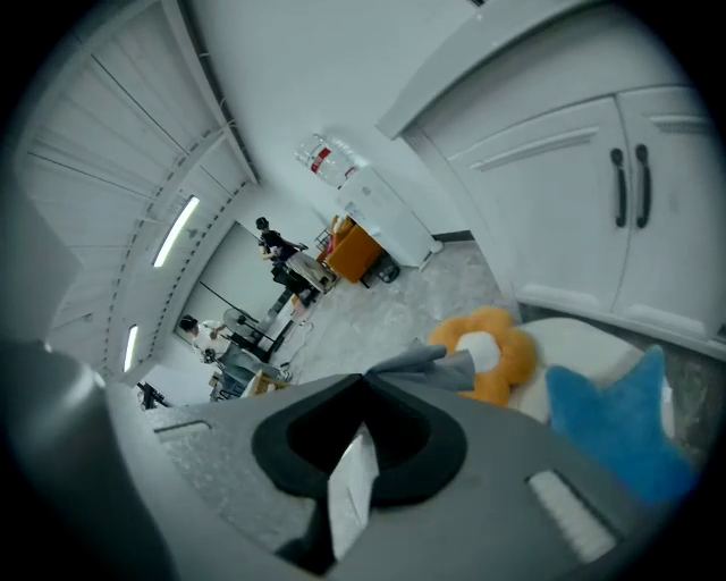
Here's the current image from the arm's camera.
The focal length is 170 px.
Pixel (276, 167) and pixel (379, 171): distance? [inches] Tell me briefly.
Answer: The real-world distance between pixel (276, 167) and pixel (379, 171) is approximately 74.1 inches.
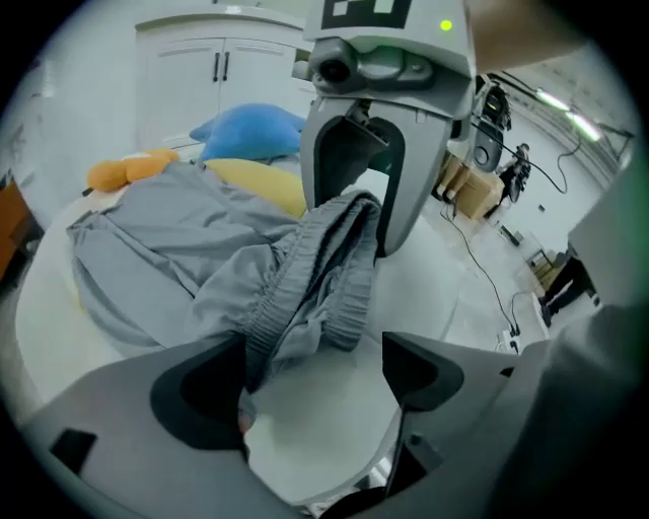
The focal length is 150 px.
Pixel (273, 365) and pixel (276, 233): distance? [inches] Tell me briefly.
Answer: The real-world distance between pixel (273, 365) and pixel (276, 233) is approximately 4.2 inches.
